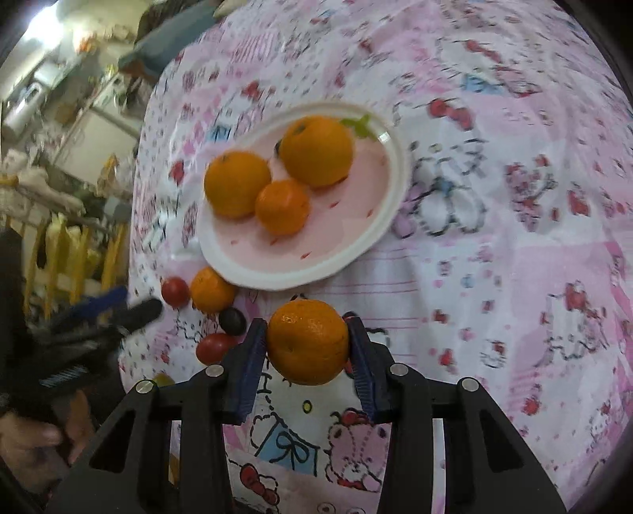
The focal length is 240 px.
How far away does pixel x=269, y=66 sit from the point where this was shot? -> 30.3 centimetres
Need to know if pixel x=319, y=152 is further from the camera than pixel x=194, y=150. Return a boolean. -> false
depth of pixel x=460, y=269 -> 13.1 centimetres
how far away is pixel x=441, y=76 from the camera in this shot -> 16.8 centimetres
